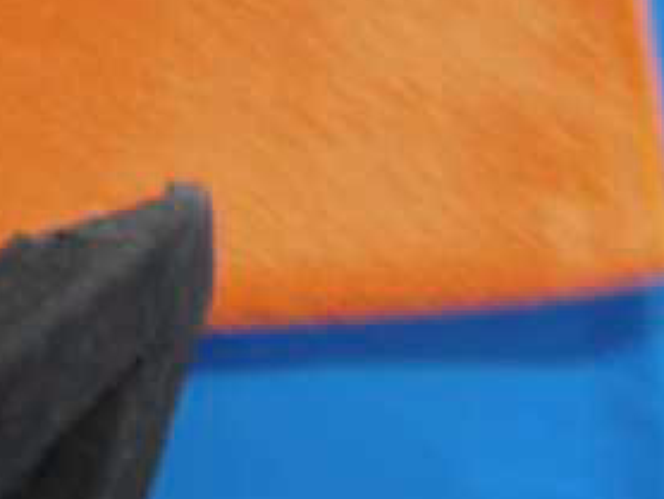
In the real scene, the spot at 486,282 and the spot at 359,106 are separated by 0.044m, point to point.
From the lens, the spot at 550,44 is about 0.303m away.
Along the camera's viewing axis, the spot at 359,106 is 0.300m out.
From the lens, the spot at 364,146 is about 0.297m away.
